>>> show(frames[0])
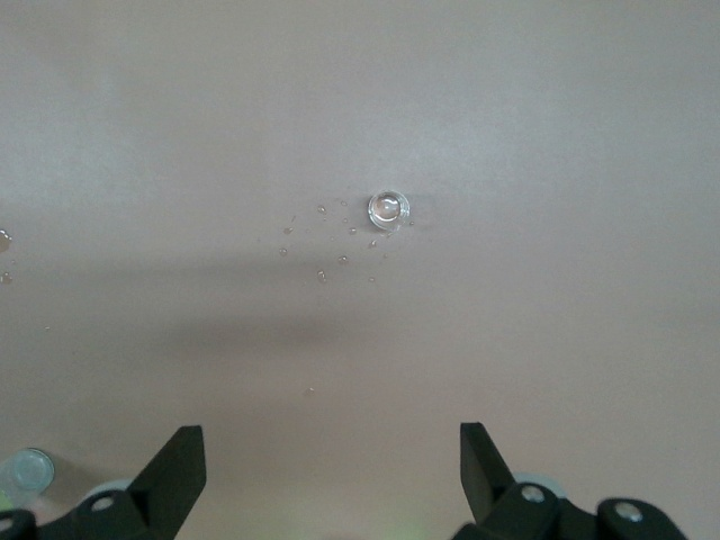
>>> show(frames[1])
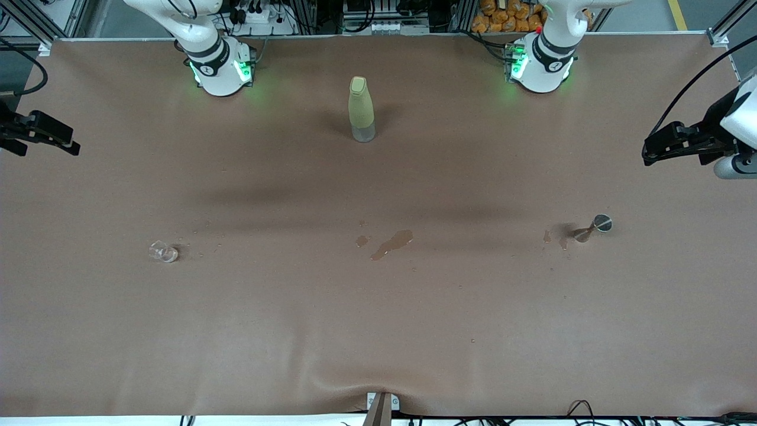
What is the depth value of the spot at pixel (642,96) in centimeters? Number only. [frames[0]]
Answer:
58.1
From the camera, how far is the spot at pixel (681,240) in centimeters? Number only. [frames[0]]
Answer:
61.2
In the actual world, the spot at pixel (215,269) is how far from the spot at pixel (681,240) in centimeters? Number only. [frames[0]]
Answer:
66.4
